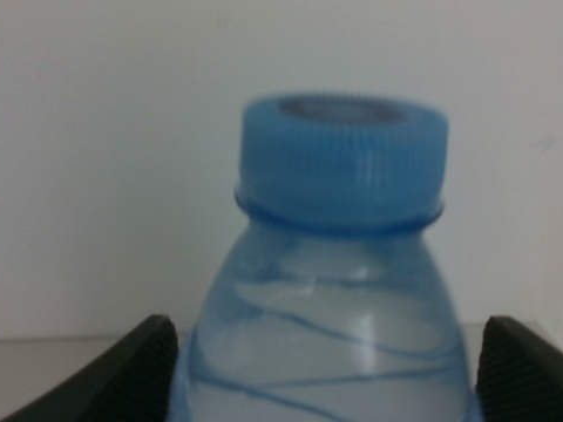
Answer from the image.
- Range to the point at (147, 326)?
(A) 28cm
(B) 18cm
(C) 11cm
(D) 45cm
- (C)
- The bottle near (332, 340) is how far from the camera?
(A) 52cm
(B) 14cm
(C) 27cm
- (C)
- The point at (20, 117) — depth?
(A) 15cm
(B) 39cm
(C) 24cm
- (C)
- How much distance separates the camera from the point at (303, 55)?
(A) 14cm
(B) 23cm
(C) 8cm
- (B)
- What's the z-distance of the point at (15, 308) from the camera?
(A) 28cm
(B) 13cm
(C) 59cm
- (A)
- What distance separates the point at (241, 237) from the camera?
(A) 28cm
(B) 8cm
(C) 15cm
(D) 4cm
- (A)
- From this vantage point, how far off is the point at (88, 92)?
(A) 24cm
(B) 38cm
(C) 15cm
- (A)
